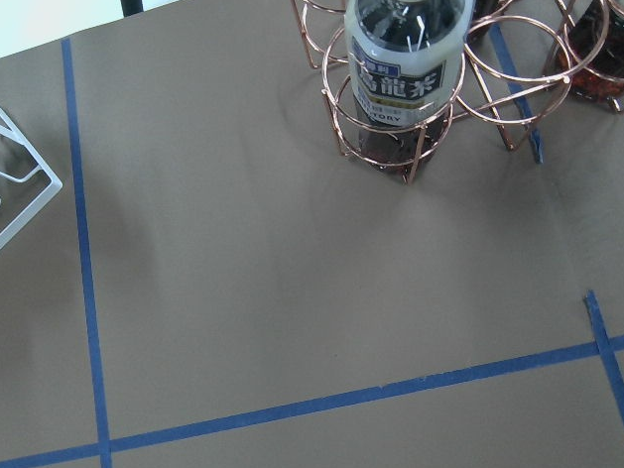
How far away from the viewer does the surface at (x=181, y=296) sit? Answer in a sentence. The surface at (x=181, y=296) appears at a camera distance of 39.8 centimeters.
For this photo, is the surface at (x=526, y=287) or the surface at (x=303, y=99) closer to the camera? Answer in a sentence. Of the surface at (x=526, y=287) and the surface at (x=303, y=99), the lower depth value goes to the surface at (x=526, y=287).
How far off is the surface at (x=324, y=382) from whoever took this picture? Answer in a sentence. The surface at (x=324, y=382) has a depth from the camera of 36.4 centimeters.
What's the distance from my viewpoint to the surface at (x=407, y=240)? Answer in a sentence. The depth of the surface at (x=407, y=240) is 37.6 centimeters.
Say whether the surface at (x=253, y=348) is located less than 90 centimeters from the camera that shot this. yep
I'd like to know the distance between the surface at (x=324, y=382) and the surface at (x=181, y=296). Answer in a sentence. The direct distance between the surface at (x=324, y=382) and the surface at (x=181, y=296) works out to 14.2 centimeters.
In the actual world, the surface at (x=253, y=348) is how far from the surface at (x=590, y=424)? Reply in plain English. Straight-line distance, the surface at (x=253, y=348) to the surface at (x=590, y=424): 25.7 centimeters.
